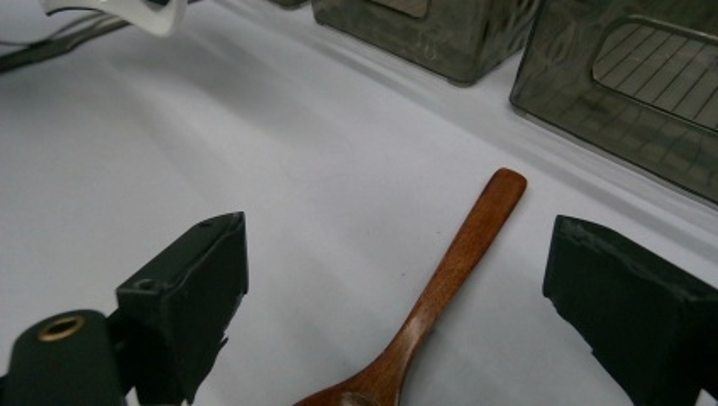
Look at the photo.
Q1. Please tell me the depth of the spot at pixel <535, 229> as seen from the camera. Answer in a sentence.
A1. It's about 15.8 cm away.

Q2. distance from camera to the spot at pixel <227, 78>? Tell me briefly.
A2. 24.8 cm from the camera.

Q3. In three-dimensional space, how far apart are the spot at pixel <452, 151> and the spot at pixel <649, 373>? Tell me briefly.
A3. Close to 13.8 cm.

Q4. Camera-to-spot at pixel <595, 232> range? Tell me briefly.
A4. Around 8.0 cm.

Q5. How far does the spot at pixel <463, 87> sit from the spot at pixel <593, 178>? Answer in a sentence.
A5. It's about 9.3 cm.

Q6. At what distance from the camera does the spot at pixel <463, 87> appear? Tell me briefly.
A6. Approximately 22.7 cm.

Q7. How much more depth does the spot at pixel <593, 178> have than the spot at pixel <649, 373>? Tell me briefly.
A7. About 10.9 cm further away.

